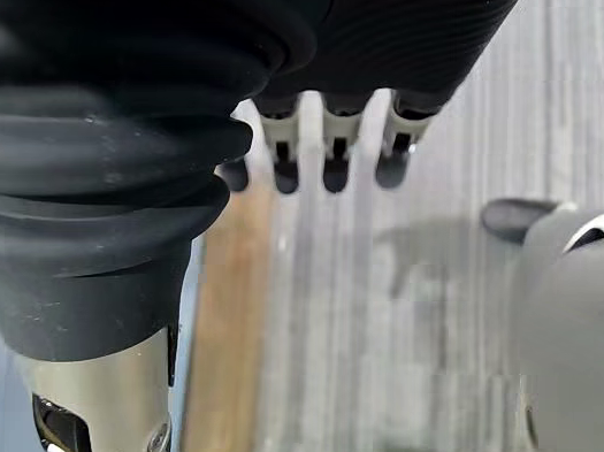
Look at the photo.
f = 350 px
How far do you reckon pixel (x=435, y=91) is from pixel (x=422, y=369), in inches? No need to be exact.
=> 21 in
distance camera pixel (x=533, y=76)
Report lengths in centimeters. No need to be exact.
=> 51 cm
